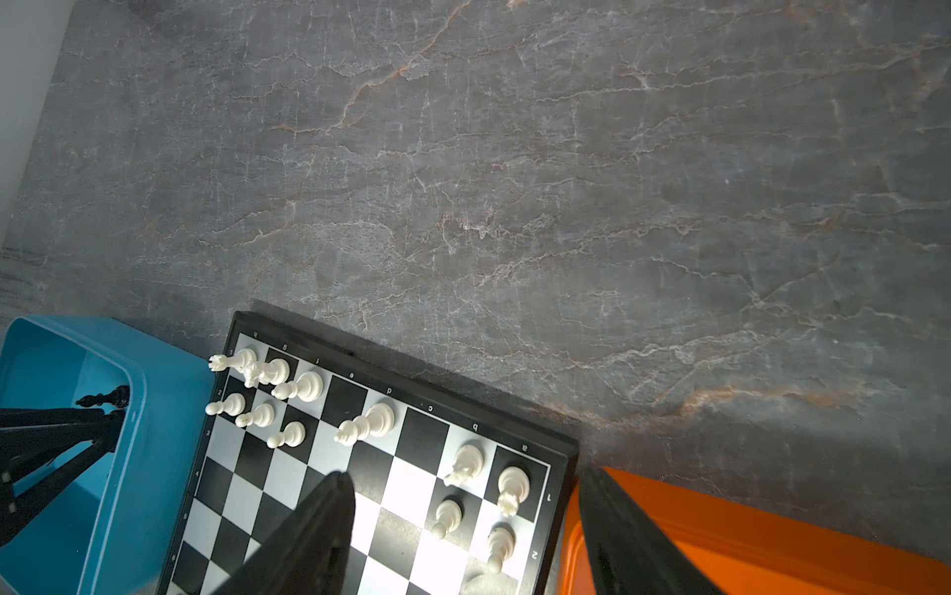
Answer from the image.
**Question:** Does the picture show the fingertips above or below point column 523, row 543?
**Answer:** above

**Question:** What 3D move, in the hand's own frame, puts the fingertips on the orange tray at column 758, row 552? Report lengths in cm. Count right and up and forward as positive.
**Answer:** (12, -6, 1)

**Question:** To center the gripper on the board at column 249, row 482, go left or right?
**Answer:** left

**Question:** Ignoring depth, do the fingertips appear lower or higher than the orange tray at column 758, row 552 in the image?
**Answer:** higher

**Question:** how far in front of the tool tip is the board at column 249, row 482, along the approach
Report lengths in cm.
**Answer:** 11

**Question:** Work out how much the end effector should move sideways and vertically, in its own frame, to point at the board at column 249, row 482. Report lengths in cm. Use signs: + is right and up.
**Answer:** (-16, -14)

